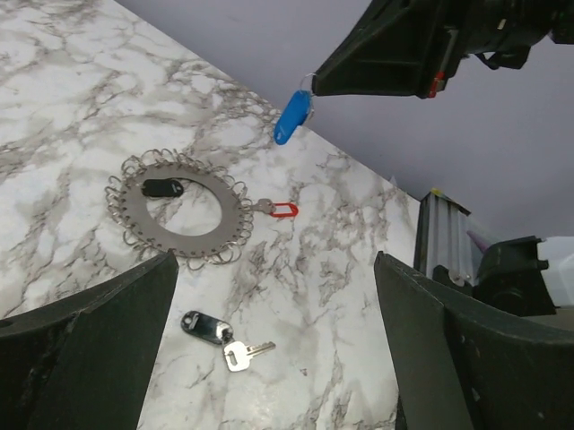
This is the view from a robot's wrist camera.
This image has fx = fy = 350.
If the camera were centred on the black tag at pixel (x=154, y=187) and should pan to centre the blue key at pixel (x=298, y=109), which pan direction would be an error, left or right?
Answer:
left
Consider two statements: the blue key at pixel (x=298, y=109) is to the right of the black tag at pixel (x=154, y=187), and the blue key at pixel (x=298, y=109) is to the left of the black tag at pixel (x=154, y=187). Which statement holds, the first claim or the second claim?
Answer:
the first claim
